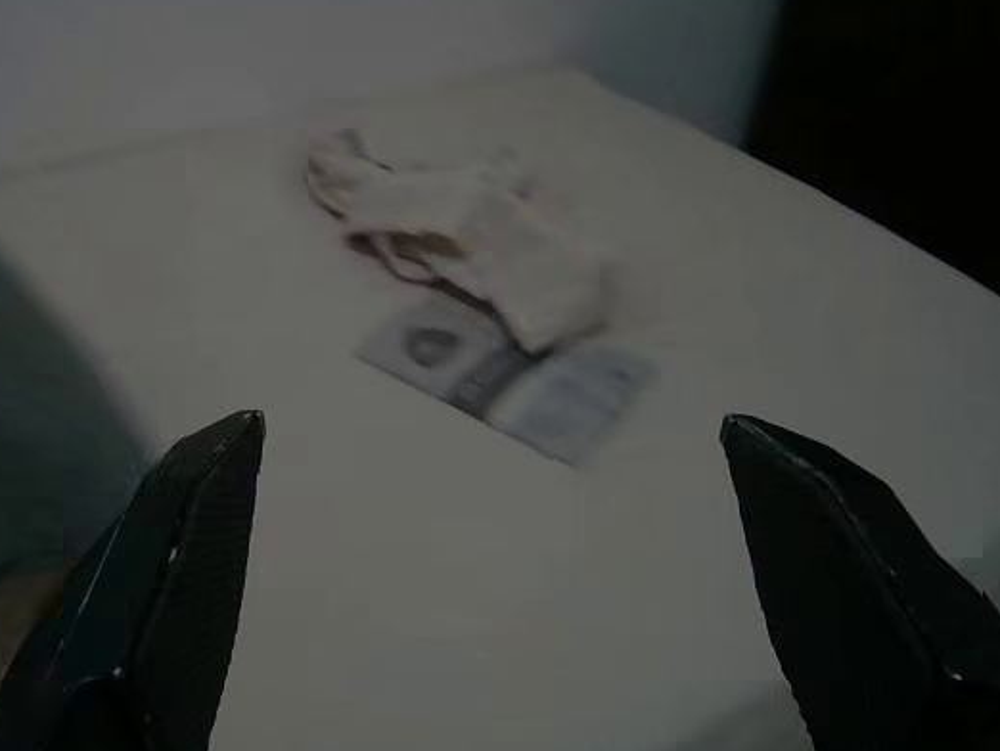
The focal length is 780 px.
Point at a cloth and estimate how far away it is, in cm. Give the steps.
Position in the image: (462, 227)
Endpoints: (428, 282), (500, 156)
Apparent size = sqrt((500 - 428)^2 + (282 - 156)^2) = 145 px
Actual size ≈ 13.5 cm
Distance from the camera = focal length * actual size / apparent size = 780 * 13.5 / 145 = 72.6 cm
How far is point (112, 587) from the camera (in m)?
0.074
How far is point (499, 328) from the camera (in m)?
0.658
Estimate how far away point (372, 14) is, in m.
0.973
